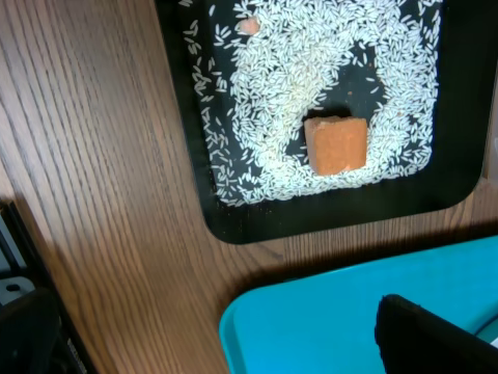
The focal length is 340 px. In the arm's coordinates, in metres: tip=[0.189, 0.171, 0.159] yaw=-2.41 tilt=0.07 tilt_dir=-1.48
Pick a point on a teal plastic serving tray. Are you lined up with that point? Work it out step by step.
Teal plastic serving tray: at (296, 326)
Where the gripper would land: (207, 146)
Gap right in the picture ≈ 0.085 m
Gap up in the picture ≈ -0.180 m
Picture right, in the arm's axes = (cos(yaw), sin(yaw)) = (cos(-2.41), sin(-2.41)) = (-0.744, -0.668)
Picture up, in the arm's axes = (-sin(yaw), cos(yaw)) = (0.668, -0.744)
Move = gap right · picture right + gap up · picture up = 0.085 · (-0.744, -0.668) + (-0.180) · (0.668, -0.744) = (-0.183, 0.077) m
Target = tip + move = (0.189, 0.171) + (-0.183, 0.077) = (0.006, 0.248) m
Distance to move = √((-0.183)² + 0.077²) = 0.199 m
Lined up (within 0.02 m)? 0.199 ≥ 0.02, so no
